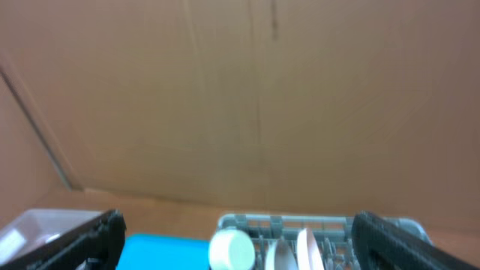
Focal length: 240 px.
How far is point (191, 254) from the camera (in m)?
0.682
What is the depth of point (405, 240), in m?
0.068
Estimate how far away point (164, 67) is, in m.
0.632
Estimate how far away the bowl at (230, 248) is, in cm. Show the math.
Physical span ~ 11.1 cm
Edge pixels: (208, 249), (254, 249)
Apparent span = 254 - 208 = 46 px
Depth = focal length * physical span / apparent span = 240 * 11.1 / 46 = 57.9 cm
